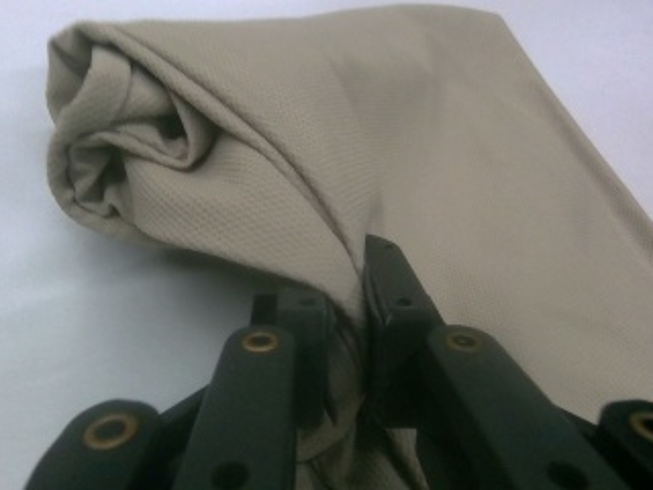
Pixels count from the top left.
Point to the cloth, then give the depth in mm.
(349,174), 97 millimeters
